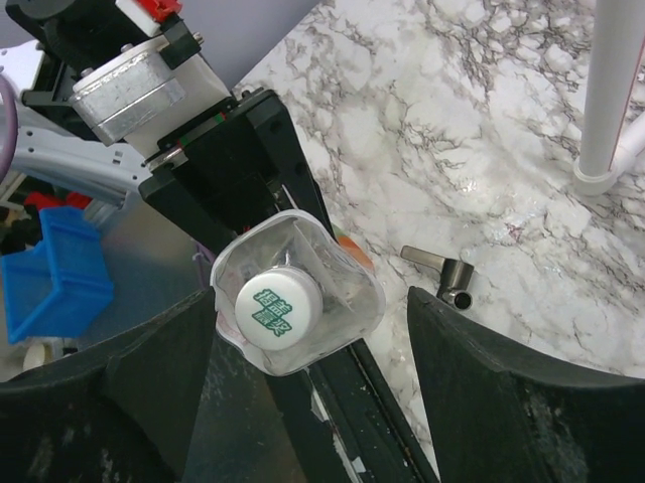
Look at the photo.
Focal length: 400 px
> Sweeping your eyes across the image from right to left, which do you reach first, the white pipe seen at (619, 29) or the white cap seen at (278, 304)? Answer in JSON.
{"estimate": "the white pipe"}
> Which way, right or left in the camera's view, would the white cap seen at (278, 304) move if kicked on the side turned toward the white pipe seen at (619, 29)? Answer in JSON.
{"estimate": "left"}
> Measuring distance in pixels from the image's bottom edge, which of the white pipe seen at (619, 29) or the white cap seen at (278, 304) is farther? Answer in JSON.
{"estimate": "the white pipe"}
